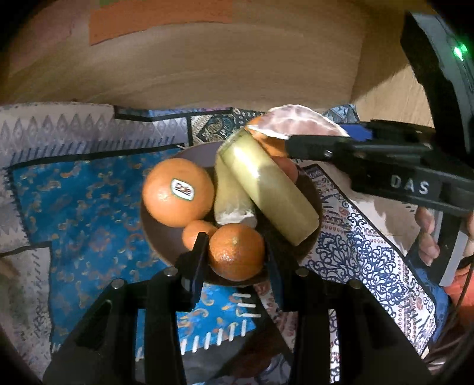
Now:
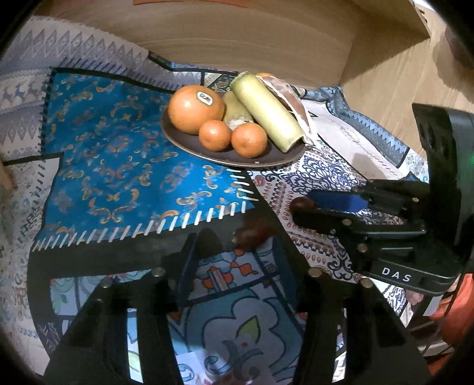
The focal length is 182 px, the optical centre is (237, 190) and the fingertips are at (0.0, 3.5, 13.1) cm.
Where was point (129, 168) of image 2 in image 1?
[117, 274]
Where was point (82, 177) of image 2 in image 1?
[74, 281]
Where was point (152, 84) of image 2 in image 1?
[127, 147]
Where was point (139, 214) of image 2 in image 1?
[138, 335]
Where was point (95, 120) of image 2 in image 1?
[73, 205]
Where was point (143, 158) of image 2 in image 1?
[129, 260]
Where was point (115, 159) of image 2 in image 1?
[101, 260]
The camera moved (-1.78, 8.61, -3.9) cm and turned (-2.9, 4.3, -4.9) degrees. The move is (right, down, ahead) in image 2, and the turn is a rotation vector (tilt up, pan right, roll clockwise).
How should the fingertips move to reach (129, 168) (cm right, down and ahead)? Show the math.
Same point in image 1: (117, 274)
Lens distortion: too large to triangulate
Estimated depth ≈ 16.4 cm
Right of the camera ≈ -11.1 cm
Down from the camera ≈ -2.2 cm
From the fingertips = (right, down, depth) - fingertips = (-11.1, -2.2, 16.4) - (0.0, 3.5, 13.1) = (-11.1, -5.7, 3.3) cm
Between the fingers? no
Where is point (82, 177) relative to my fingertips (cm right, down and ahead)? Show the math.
Same point in image 1: (74, 281)
Lens distortion: too large to triangulate
Estimated depth ≈ 14.1 cm
Right of the camera ≈ -16.4 cm
Down from the camera ≈ -1.4 cm
From the fingertips = (right, down, depth) - fingertips = (-16.4, -1.4, 14.1) - (0.0, 3.5, 13.1) = (-16.4, -4.9, 1.0) cm
Between the fingers? no
